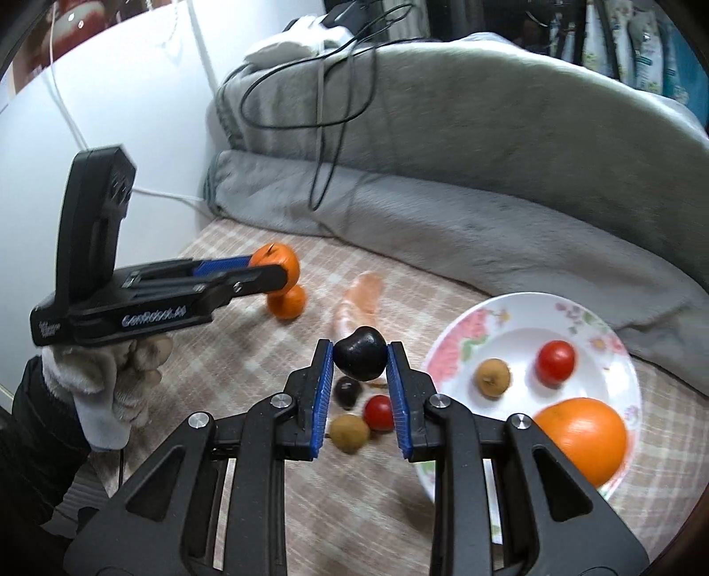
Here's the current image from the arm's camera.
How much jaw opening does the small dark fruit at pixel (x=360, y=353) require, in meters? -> 0.024 meters
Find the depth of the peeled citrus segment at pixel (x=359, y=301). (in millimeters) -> 223 millimeters
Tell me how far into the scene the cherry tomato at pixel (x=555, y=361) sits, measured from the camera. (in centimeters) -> 14.4 centimeters
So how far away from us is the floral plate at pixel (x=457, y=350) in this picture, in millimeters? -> 171 millimeters
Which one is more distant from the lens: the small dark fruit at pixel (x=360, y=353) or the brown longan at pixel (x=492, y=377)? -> The brown longan
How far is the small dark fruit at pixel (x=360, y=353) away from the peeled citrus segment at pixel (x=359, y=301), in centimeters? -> 10.8 centimeters
